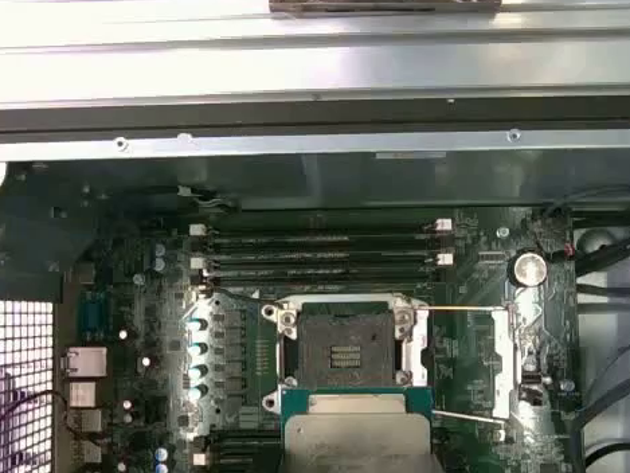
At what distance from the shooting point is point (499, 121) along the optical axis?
186mm

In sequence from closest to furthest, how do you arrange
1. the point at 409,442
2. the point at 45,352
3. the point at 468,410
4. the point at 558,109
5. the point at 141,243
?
the point at 409,442 < the point at 558,109 < the point at 45,352 < the point at 468,410 < the point at 141,243

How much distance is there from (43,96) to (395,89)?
12.8 centimetres

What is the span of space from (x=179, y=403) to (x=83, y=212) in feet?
0.420

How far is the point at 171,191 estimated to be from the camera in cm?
29.1

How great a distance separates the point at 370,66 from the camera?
0.659 ft

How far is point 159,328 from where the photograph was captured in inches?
12.98

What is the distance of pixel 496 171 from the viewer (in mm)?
251

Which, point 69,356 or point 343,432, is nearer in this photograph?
point 343,432

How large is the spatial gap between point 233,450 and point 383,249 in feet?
0.500

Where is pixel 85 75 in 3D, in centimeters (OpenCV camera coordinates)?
(-8.4, -5.8, 19.8)

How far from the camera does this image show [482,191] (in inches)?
11.75

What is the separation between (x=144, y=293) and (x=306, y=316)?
103 mm

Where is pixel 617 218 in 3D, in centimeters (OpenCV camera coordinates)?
(19.5, -1.2, 34.0)

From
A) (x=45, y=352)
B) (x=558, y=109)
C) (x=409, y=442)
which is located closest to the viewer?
(x=409, y=442)

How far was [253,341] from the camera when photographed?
32.6 cm

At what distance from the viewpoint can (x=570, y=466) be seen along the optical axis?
309mm

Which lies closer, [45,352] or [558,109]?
[558,109]

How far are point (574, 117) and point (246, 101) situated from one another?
0.377 feet

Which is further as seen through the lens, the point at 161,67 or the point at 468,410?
the point at 468,410

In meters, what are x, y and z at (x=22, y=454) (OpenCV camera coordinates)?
(-0.146, 0.108, 0.259)

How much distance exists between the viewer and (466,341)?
32.2cm

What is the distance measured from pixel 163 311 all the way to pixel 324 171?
0.147 metres
